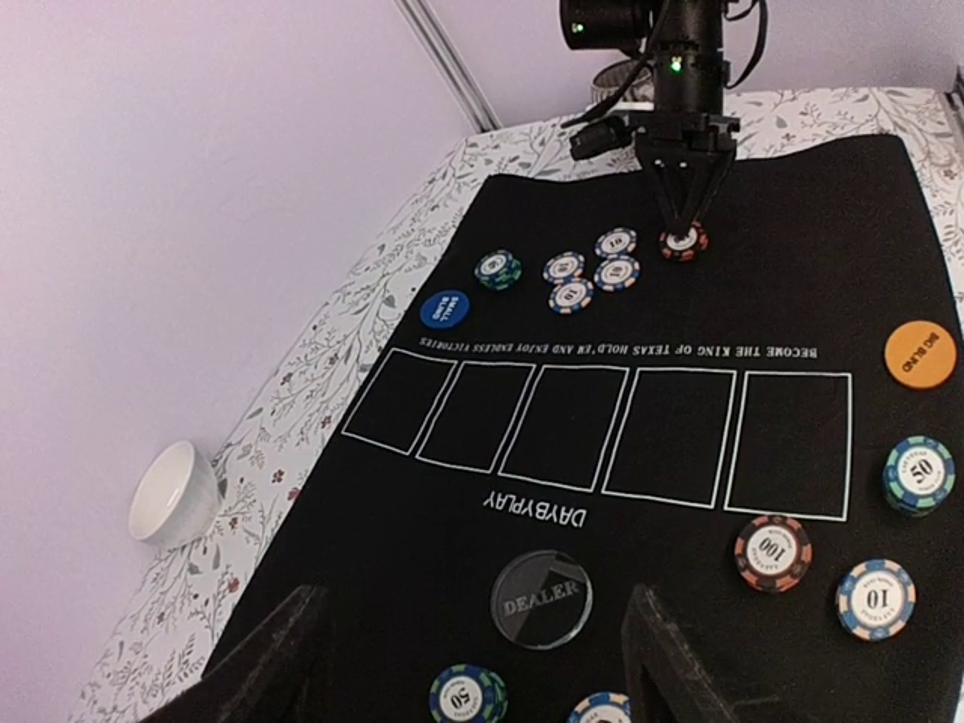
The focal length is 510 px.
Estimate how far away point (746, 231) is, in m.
0.374
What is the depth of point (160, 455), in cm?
49.8
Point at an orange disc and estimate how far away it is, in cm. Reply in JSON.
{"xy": [922, 350], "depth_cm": 23.2}
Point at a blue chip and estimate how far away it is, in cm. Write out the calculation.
Position in the image: (446, 309)
Edges: (420, 310), (469, 310)
Size in pixels = 469 − 420 = 49 px
Physical size ≈ 4.9 cm
Depth = focal length × physical size / size in pixels = 510 × 4.9 / 49 = 51.0 cm
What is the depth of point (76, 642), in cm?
40.5
